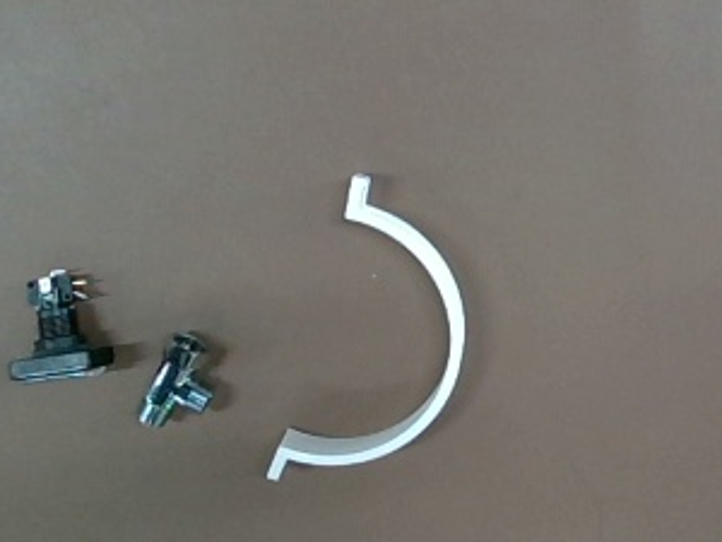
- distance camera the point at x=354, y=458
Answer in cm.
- 59.3cm
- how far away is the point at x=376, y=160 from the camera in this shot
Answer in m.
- 0.569m
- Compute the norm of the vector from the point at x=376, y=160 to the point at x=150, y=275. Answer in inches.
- 6.3in
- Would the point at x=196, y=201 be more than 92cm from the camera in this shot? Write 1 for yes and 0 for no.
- 0
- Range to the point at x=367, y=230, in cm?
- 57.8cm
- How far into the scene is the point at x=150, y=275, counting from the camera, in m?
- 0.606m
